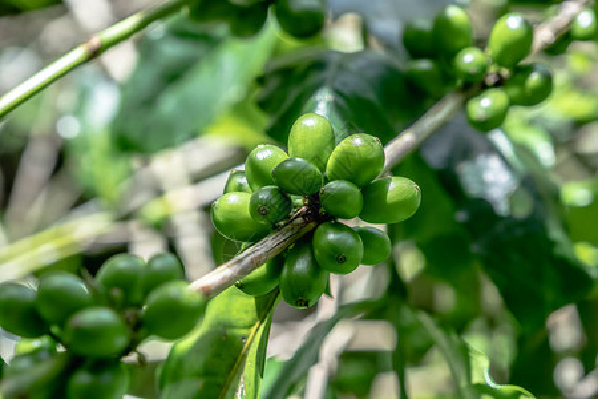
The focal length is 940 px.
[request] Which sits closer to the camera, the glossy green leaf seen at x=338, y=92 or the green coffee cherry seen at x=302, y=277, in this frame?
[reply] the green coffee cherry
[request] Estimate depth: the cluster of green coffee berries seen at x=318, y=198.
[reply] 19.7 centimeters
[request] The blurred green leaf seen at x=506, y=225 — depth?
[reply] 27.5 centimeters
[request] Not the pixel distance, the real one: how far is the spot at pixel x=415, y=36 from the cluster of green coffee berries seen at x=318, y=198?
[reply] 9.1 centimeters
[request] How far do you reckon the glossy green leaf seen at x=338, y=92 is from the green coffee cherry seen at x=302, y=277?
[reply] 8.7 centimeters
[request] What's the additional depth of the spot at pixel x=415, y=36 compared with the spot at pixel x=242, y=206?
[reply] 7.3 centimeters
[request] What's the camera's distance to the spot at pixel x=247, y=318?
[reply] 22.9 centimeters
